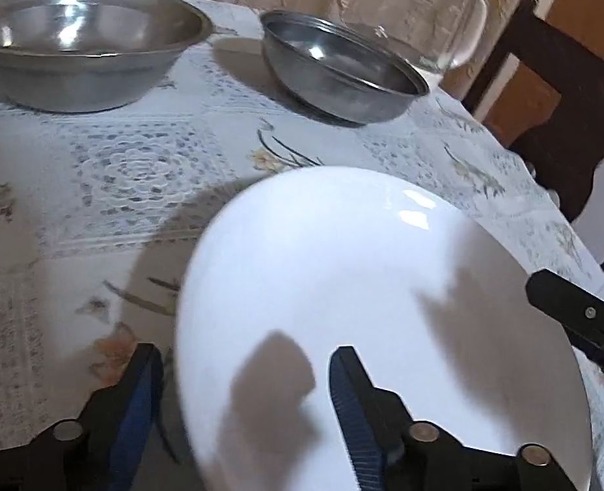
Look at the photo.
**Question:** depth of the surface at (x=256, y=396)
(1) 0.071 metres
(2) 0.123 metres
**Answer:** (2)

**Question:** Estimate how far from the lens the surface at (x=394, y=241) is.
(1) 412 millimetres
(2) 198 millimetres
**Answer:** (2)

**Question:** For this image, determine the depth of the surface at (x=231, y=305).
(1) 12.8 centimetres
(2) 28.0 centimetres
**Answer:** (1)

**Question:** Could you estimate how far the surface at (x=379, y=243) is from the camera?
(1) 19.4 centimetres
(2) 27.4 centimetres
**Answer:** (1)

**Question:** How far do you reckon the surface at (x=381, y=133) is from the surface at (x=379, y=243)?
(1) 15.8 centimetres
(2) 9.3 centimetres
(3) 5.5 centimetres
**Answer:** (1)

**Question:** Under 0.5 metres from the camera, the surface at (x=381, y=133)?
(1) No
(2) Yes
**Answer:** (2)

